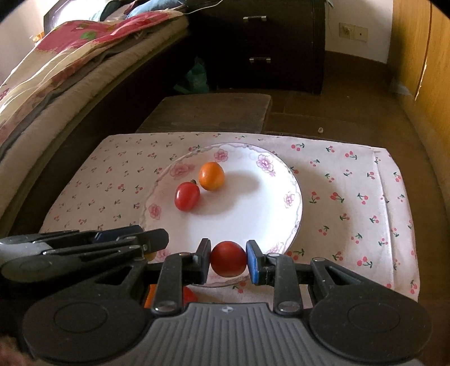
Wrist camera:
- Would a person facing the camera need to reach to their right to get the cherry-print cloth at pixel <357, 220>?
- No
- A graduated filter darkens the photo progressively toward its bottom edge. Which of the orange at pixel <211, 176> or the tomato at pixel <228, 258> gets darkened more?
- The tomato
